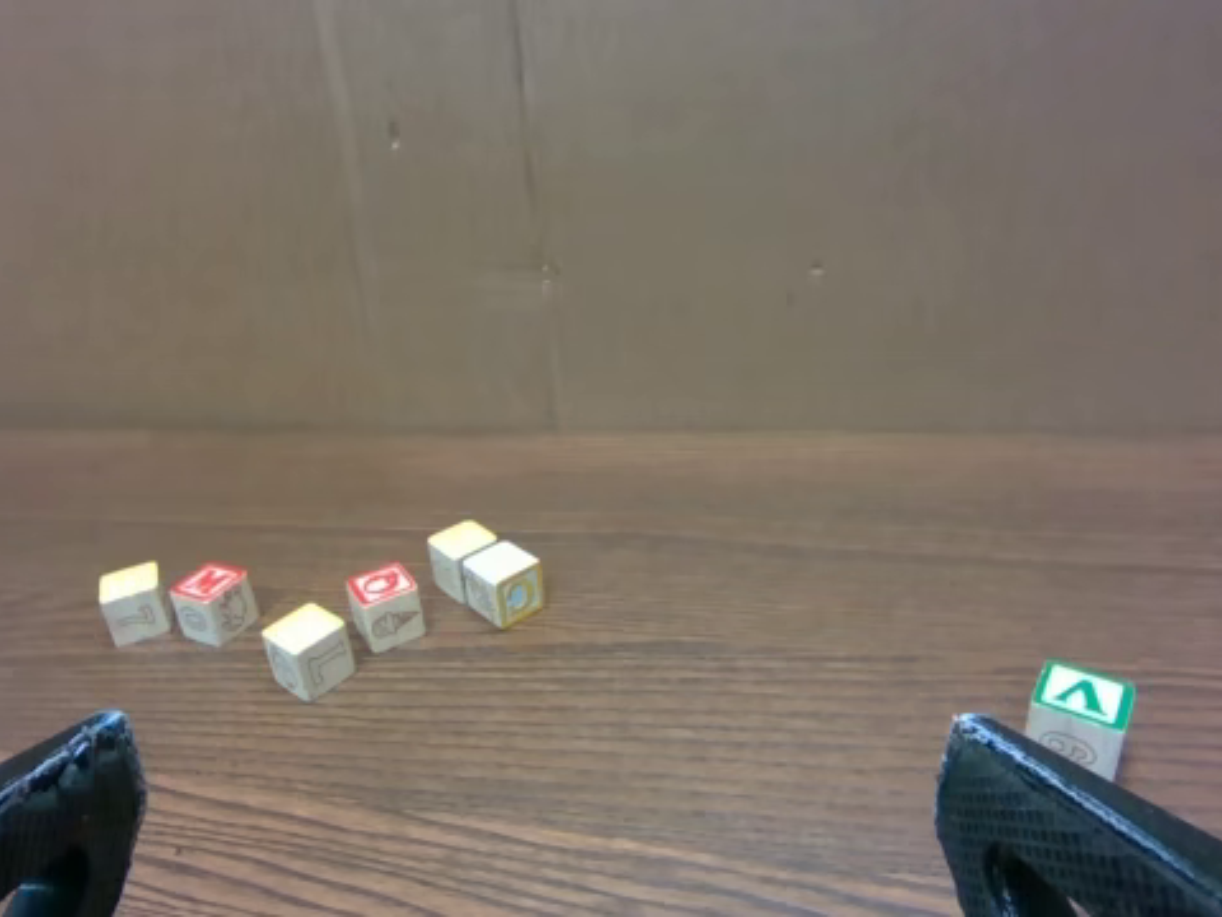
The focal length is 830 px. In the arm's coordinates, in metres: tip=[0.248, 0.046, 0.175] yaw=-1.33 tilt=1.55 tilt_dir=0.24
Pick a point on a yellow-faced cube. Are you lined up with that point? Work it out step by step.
Yellow-faced cube: at (306, 640)
Going straight down, the gripper lands: below the image
Error right in the image ≈ -0.126 m
Error up in the image ≈ 0.242 m
Image right, in the arm's axes = (cos(yaw), sin(yaw)) = (cos(-1.33), sin(-1.33)) = (0.238, -0.971)
Image up, in the arm's axes = (-sin(yaw), cos(yaw)) = (0.971, 0.238)
Move = error right × image right + error up × image up = -0.126 × (0.238, -0.971) + 0.242 × (0.971, 0.238) = (0.205, 0.180) m
New position = tip + move = (0.248, 0.046) + (0.205, 0.180) = (0.453, 0.226) m
Length of the move = √(0.205² + 0.180²) = 0.273 m
Lined up (within 0.02 m)? 0.273 ≥ 0.02, so no
